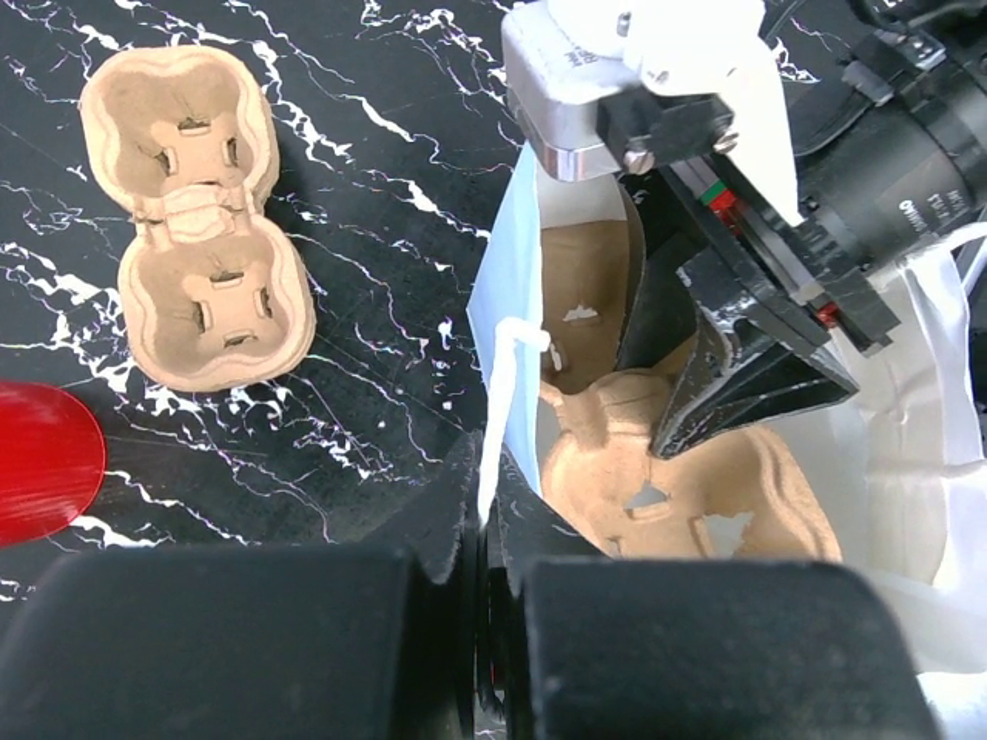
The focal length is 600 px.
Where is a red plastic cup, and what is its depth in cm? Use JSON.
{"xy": [53, 447], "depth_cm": 35.8}
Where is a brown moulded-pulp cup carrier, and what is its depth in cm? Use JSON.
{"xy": [176, 116], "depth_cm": 40.1}
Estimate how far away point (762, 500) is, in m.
0.246
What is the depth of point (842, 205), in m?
0.166
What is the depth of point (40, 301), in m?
0.417
